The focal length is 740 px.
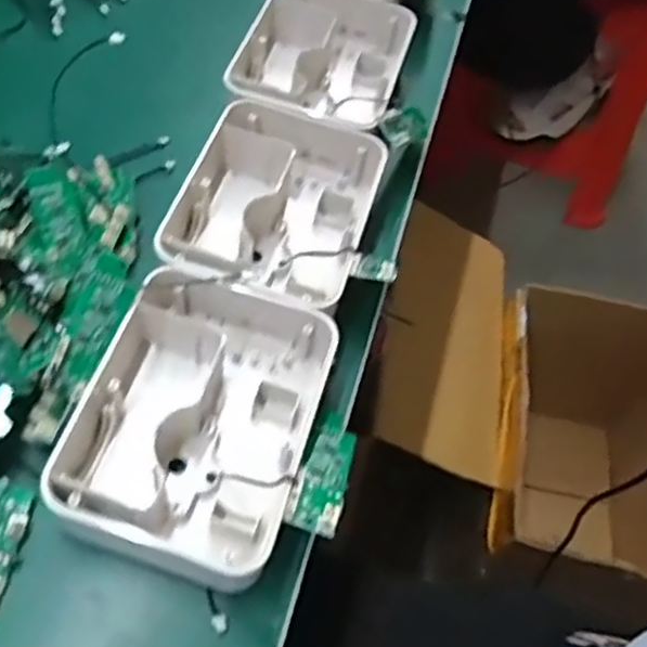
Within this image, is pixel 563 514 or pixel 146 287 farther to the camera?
pixel 563 514

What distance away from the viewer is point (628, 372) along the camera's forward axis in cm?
99.1

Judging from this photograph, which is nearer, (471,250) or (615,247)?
(471,250)

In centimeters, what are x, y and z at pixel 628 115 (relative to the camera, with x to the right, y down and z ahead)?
(52.9, -36.3, 129.5)

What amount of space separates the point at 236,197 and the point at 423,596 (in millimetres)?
346

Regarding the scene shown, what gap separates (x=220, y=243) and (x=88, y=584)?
7.76 inches

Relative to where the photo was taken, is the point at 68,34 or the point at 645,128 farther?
the point at 645,128

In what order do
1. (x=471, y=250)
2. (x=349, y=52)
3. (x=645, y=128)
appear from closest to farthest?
(x=349, y=52)
(x=471, y=250)
(x=645, y=128)

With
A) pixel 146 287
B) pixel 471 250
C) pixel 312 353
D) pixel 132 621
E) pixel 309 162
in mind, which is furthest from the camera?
pixel 471 250

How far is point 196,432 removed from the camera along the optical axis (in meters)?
0.357

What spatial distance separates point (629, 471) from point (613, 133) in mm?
603

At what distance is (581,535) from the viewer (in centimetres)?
107.3

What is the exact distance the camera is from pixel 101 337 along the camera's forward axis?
34.8 cm

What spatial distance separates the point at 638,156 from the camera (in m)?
1.403

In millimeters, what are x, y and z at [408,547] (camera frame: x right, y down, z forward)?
(116, 309, 1062)

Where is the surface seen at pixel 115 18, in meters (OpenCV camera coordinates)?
(-0.151, -0.221, 0.518)

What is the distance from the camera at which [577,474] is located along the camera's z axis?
1.095m

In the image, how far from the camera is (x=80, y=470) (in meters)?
0.340

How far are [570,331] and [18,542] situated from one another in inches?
31.20

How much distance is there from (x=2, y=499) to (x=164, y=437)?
7.5 cm

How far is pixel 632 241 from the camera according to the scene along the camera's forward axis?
136.6 cm

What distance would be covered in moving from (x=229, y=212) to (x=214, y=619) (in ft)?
0.725

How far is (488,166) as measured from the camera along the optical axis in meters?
1.245
